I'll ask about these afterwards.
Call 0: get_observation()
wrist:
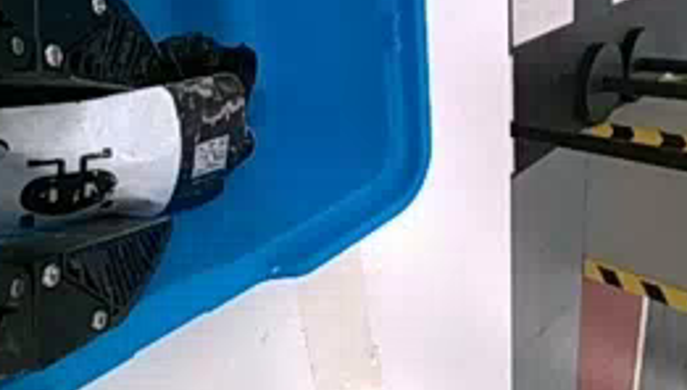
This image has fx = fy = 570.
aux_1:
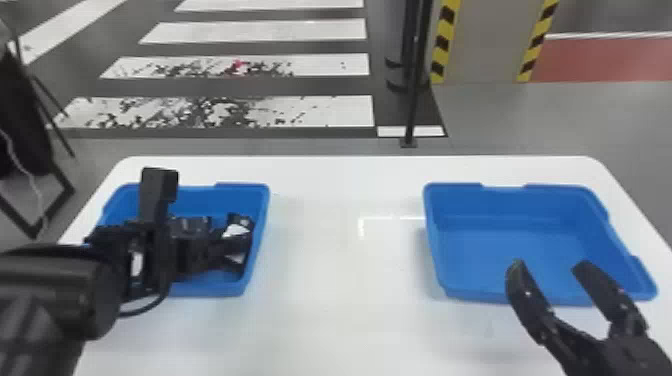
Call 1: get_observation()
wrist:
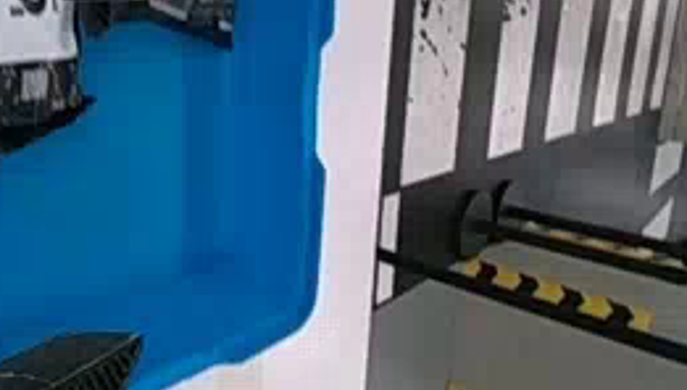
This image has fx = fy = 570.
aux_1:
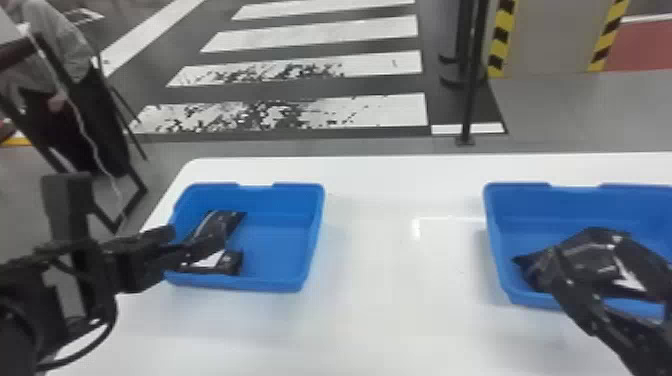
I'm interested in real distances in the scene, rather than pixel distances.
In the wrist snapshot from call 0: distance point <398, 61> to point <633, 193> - 7.7 feet
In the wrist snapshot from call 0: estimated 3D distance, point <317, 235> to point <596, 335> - 10.1 feet
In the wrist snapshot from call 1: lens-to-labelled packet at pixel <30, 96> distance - 0.9 feet
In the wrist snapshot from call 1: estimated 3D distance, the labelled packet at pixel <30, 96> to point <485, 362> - 8.6 feet
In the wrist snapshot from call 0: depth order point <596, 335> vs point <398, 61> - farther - point <596, 335>
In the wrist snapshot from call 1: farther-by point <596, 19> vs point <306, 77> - 10.2 feet
